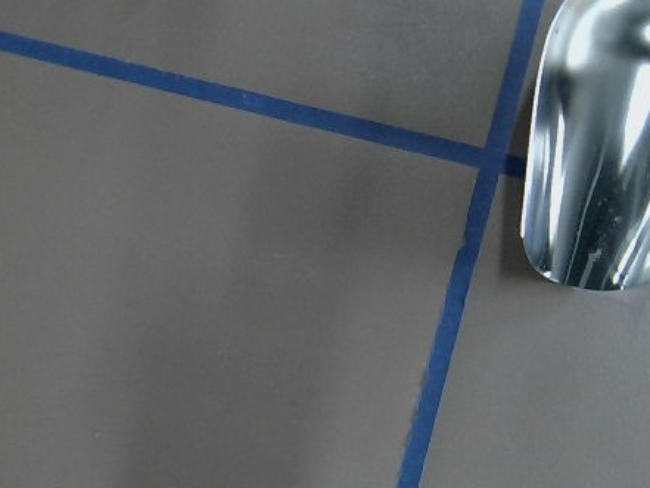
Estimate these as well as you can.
the point at (80,43) z distance from camera: 348 mm
viewer distance to the point at (299,21): 345 mm
Distance (the point at (270,117), the point at (238,6)): 59 mm
the point at (238,6) depth value: 347 mm
